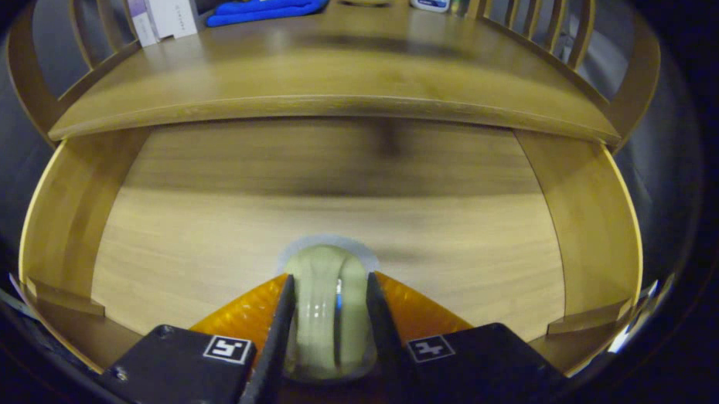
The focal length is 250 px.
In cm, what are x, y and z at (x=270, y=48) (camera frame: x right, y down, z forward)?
(-5.8, -11.8, 12.9)

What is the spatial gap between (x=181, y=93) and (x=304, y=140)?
0.467 feet

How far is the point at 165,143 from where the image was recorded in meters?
0.222

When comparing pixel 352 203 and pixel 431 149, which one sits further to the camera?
pixel 431 149

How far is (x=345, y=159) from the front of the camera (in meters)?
0.224

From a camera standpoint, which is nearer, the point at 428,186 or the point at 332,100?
the point at 332,100

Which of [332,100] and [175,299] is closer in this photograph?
[332,100]

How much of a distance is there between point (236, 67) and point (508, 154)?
0.278 metres

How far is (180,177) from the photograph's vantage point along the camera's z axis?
201mm

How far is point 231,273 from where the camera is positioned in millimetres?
163

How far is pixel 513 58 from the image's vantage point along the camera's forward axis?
162 millimetres

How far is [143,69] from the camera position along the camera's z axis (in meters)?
0.122

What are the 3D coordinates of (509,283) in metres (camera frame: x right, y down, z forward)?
(0.128, 0.082, 0.171)

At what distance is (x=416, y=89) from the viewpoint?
0.350ft

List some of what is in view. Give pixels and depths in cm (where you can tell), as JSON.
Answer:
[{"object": "countertop", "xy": [335, 75], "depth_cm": 10.9}, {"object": "folded blue cloth", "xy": [269, 7], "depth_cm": 17.3}, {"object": "wooden drawer", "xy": [73, 205]}, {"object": "saucer", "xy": [364, 1], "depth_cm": 21.8}]

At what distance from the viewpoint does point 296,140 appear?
232mm

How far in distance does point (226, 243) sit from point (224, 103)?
0.129m

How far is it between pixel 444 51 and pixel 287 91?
12.6cm
